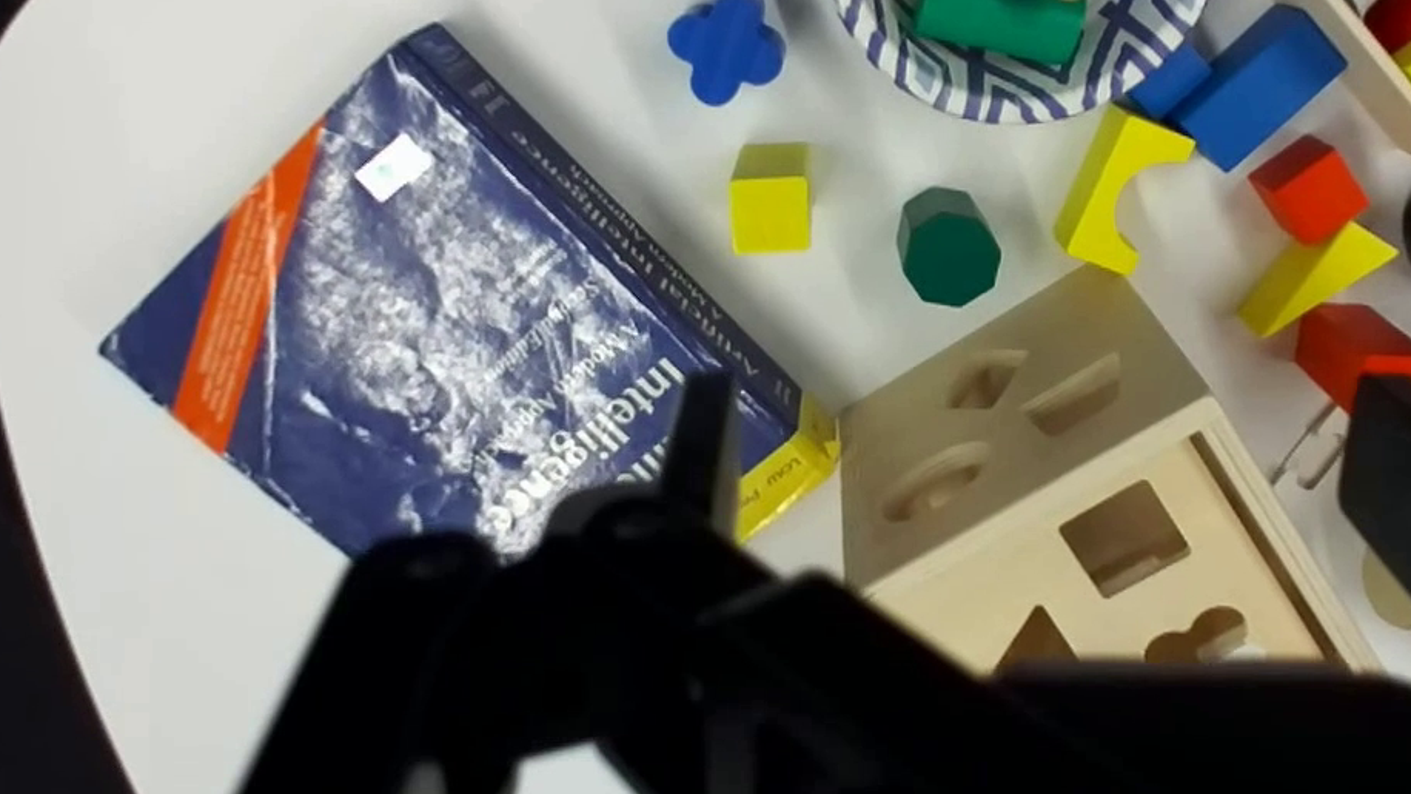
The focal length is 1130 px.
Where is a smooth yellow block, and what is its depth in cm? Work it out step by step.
Position in the image: (1311, 270)
Endpoints: (1239, 317), (1374, 233)
Size in the image = sqrt((1374 - 1239)^2 + (317 - 233)^2) = 159 px
Actual size: about 6.5 cm
Depth = focal length * actual size / size in the image = 1130 * 6.5 / 159 = 46.2 cm
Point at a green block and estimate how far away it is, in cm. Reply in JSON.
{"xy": [989, 8], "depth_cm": 42.2}
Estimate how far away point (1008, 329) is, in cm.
48.6
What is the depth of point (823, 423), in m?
0.50
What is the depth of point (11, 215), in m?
0.49
